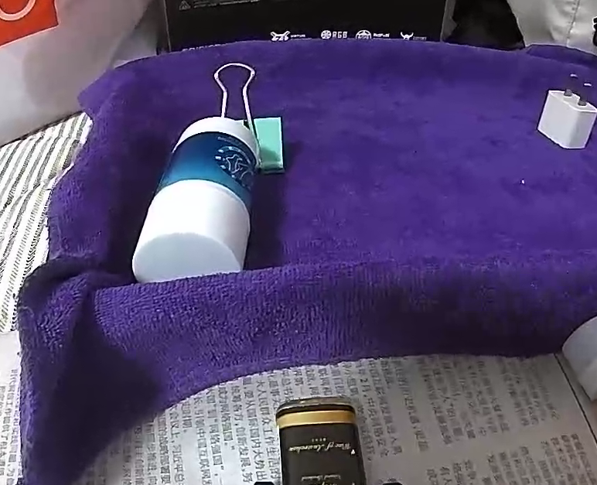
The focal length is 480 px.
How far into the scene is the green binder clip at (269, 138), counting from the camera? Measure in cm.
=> 21.8
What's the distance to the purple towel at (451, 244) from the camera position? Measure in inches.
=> 7.2
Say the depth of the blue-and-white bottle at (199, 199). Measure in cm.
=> 15.0
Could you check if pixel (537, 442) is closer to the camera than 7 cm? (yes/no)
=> no
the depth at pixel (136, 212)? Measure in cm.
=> 18.4
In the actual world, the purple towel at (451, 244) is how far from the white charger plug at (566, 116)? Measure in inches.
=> 5.6
